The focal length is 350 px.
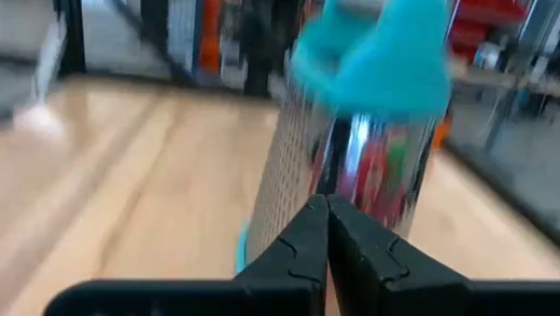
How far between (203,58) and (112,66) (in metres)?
2.049

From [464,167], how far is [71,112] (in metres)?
0.649

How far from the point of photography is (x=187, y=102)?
2.207 ft

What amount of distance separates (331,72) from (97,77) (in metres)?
0.653

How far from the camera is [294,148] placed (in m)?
0.226

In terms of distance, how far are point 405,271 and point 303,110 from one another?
16.2cm

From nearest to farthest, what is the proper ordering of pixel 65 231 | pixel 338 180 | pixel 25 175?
pixel 338 180, pixel 65 231, pixel 25 175

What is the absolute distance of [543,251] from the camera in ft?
1.321

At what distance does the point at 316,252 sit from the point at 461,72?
2606 millimetres

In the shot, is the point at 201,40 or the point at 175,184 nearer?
the point at 175,184

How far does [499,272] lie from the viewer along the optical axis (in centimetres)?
35.7

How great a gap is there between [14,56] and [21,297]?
0.620 m

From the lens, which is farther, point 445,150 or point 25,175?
point 445,150

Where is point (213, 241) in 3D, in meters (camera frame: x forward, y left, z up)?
(0.335, 0.062, -0.078)

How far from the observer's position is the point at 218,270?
303 millimetres

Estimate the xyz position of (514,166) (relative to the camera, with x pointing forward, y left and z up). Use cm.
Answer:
(292.3, -201.8, -7.4)

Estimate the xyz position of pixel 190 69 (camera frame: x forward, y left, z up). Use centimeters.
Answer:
(72.4, 18.6, 18.4)

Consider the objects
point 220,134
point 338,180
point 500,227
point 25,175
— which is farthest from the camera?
point 220,134

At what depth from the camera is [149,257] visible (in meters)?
0.304

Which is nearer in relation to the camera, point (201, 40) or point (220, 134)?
point (220, 134)

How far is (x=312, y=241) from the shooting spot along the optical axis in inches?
2.87

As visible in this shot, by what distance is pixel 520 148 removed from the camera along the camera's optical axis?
338.2 cm

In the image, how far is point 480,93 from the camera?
497.9cm
